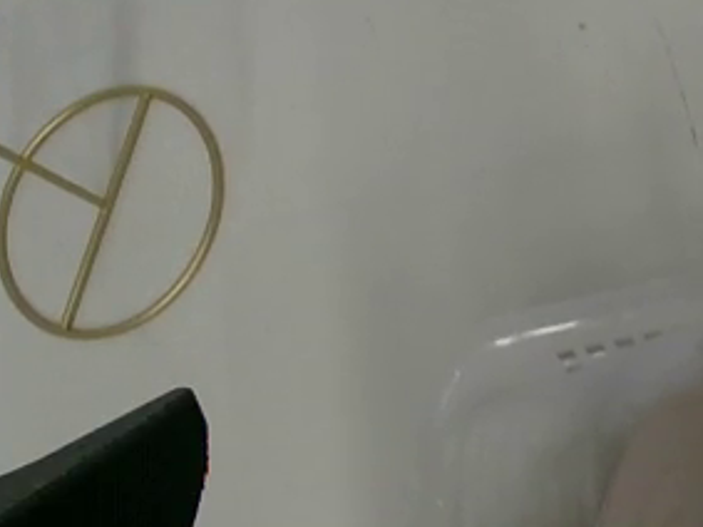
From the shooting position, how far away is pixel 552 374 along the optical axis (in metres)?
0.319

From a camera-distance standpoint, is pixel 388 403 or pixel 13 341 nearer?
pixel 388 403

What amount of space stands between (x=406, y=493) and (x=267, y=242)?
150 mm

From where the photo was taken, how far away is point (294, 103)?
526mm

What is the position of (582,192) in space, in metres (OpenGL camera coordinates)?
(0.107, 0.033, -0.443)

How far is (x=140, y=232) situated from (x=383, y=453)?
18.9 centimetres

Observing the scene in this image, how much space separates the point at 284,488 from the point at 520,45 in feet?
0.798

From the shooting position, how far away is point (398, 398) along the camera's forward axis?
454mm

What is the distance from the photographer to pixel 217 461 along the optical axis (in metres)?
0.487

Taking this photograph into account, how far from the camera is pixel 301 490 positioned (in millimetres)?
463

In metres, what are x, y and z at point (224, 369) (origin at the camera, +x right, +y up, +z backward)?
(-0.062, -0.053, -0.499)

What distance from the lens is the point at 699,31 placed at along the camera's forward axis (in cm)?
44.0

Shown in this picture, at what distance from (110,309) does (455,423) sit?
0.881 ft

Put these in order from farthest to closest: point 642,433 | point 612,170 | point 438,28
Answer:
point 438,28
point 612,170
point 642,433

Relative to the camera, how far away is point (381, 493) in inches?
17.54

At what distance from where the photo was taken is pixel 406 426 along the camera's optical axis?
17.68 inches

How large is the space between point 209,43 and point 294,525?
0.885 ft

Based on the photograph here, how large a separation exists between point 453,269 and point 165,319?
15.9 centimetres

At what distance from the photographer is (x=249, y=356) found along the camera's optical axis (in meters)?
0.495

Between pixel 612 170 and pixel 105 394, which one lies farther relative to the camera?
pixel 105 394

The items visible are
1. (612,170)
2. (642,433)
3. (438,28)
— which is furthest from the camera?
(438,28)

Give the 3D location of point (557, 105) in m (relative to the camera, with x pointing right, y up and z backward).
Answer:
(0.099, 0.076, -0.461)

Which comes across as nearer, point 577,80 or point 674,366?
point 674,366
